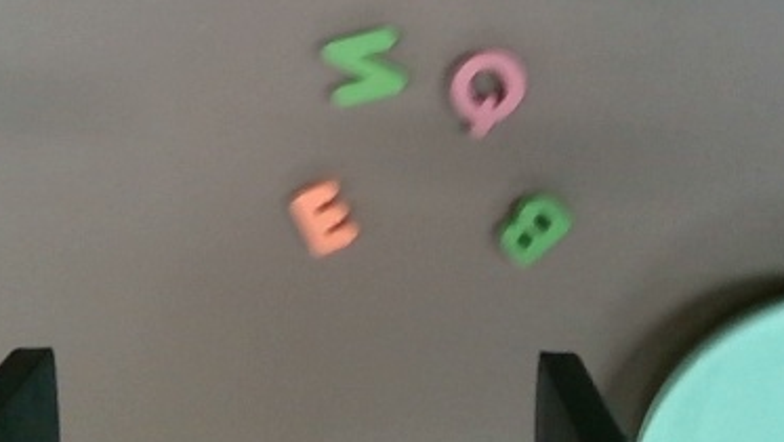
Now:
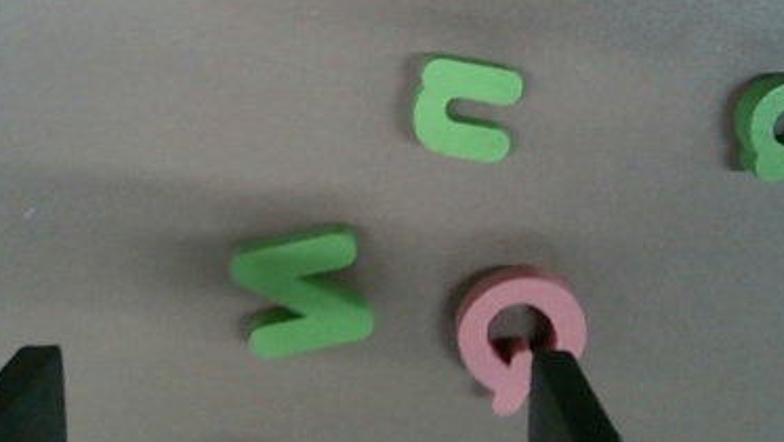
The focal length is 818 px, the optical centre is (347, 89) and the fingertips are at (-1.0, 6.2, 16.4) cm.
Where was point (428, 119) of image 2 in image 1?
out of view
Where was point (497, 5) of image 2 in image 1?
out of view
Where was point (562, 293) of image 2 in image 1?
[510, 62]
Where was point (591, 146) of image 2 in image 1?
out of view
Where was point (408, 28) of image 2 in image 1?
out of view
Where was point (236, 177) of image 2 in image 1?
[324, 0]
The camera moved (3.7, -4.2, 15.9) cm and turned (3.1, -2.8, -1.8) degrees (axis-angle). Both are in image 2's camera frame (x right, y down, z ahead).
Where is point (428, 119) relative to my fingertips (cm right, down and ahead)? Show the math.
Same point in image 1: out of view, so can't triangulate
Estimated depth ≈ 19.8 cm
Right of the camera = (x - centre x) · depth / focal length = (428 - 347) · 19.8 / 818 = 2.0 cm
Down from the camera = (y - centre y) · depth / focal length = (119 - 89) · 19.8 / 818 = 0.7 cm
Offset = (right, down, depth) - fingertips = (2.0, 0.7, 19.8) - (-1.0, 6.2, 16.4) = (3.0, -5.5, 3.4) cm
Between the fingers? no
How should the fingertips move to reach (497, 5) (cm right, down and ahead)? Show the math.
Same point in image 1: out of view, so can't triangulate
Estimated depth ≈ 19.7 cm
Right of the camera = (x - centre x) · depth / focal length = (497 - 347) · 19.7 / 818 = 3.6 cm
Down from the camera = (y - centre y) · depth / focal length = (5 - 89) · 19.7 / 818 = -2.0 cm
Offset = (right, down, depth) - fingertips = (3.6, -2.0, 19.7) - (-1.0, 6.2, 16.4) = (4.6, -8.2, 3.3) cm
Between the fingers? no
